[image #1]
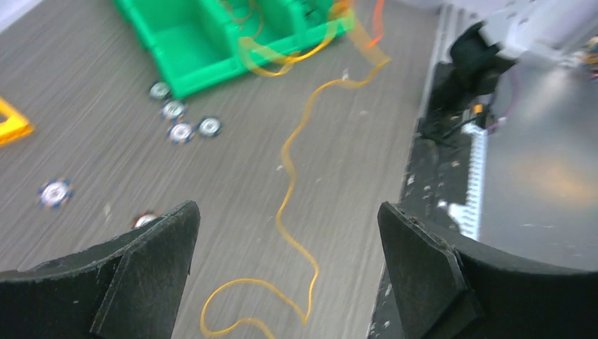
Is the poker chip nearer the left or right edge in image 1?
left
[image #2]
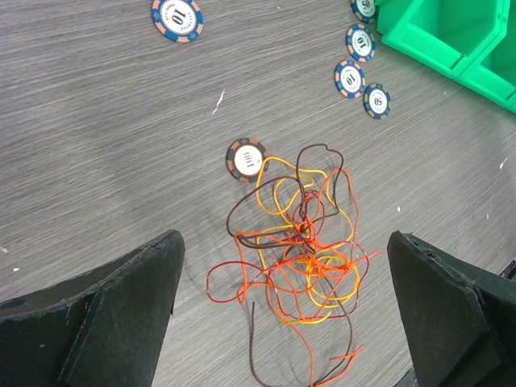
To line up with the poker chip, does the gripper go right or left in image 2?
left
